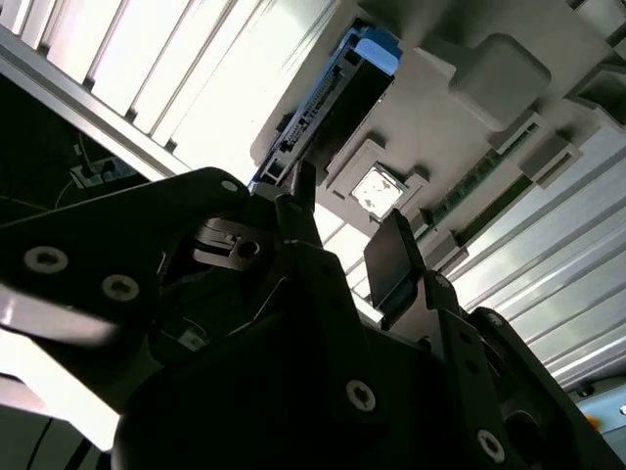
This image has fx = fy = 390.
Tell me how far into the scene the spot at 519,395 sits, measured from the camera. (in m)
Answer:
About 0.099 m
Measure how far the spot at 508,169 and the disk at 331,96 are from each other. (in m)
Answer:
About 0.217 m
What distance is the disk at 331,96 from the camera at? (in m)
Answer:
About 0.153 m
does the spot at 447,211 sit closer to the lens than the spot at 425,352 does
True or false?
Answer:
False
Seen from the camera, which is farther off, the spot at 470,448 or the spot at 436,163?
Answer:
The spot at 436,163
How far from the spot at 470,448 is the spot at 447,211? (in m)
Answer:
About 0.262 m
